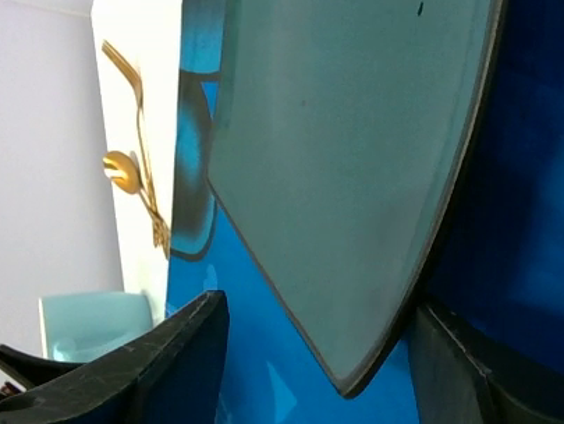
<question>Along the viewing direction, how far away is the spot at (145,53)? Reply in plain English.</question>
<answer>Close to 50.9 cm.</answer>
<question>Calculate the distance from the spot at (486,368) to the plate @ (347,103). Reply in plain English.</question>
<answer>Straight line: 10.7 cm.</answer>
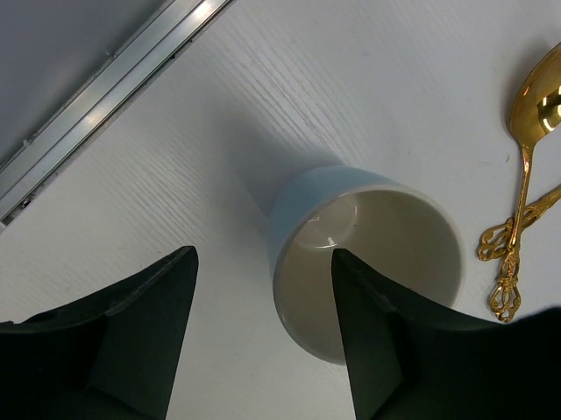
<question>Along the viewing direction, how far away is the gold spoon @ (536,96)? Reply in plain English.</question>
<answer>Close to 21.1 cm.</answer>
<question>Calculate the distance from the spot at (124,198) to the spot at (471,185). Reply in plain English.</question>
<answer>Straight line: 23.9 cm.</answer>
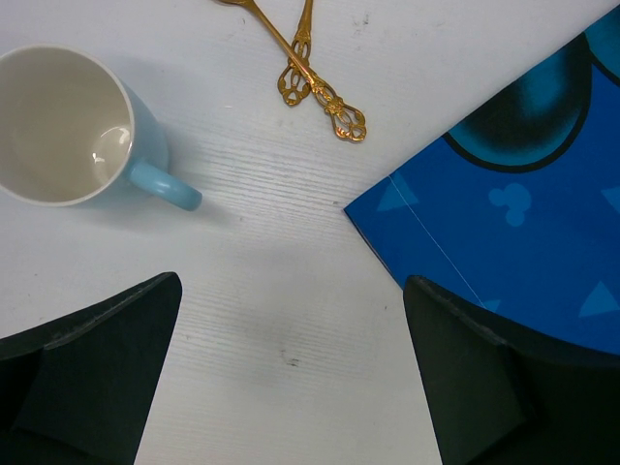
<question>Along the viewing direction, how far away is the spot at (455,38)? Reply in plain English.</question>
<answer>Close to 29.9 cm.</answer>
<question>Calculate the distance from the pale blue ceramic mug @ (68,120) to the spot at (499,198). Reply in plain English.</question>
<answer>Straight line: 31.6 cm.</answer>
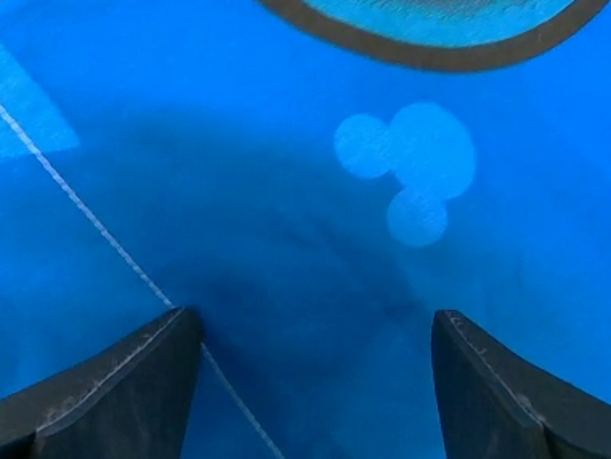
<question>Along the viewing direction, how far away is the mat @ (313,177)? Reply in plain English.</question>
<answer>Close to 14.9 cm.</answer>
<question>Calculate the distance from the mat @ (313,177) to the spot at (47,302). Reply in plain English.</question>
<answer>Straight line: 6.6 cm.</answer>
